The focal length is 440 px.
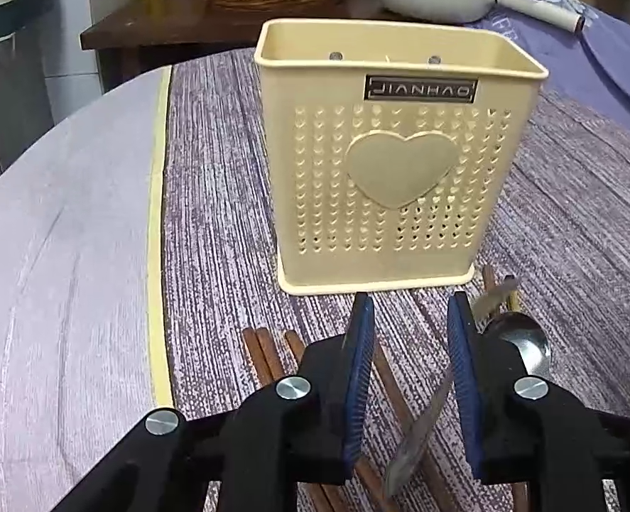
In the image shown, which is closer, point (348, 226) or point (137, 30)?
point (348, 226)

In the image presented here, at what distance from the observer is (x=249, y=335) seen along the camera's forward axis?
0.831 ft

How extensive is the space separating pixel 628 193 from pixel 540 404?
1.325 ft

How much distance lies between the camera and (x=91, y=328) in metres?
0.258

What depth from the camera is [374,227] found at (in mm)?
246

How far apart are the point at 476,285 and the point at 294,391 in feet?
0.760

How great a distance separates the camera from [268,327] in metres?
0.265

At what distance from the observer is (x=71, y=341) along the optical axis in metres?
0.249

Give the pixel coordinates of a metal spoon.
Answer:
(526, 344)

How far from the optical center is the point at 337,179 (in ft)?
0.718

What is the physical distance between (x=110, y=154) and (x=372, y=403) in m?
0.335

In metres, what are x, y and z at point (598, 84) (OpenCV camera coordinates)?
(0.513, -0.309, 0.633)

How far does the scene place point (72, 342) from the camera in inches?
9.80

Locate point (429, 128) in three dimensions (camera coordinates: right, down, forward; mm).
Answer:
(54, -61, 198)

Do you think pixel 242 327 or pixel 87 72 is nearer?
pixel 242 327

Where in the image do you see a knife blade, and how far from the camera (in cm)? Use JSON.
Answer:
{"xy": [420, 433], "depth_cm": 21.3}

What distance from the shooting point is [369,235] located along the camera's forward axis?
0.826 ft

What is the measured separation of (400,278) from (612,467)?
225 millimetres

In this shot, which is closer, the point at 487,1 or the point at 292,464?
the point at 292,464
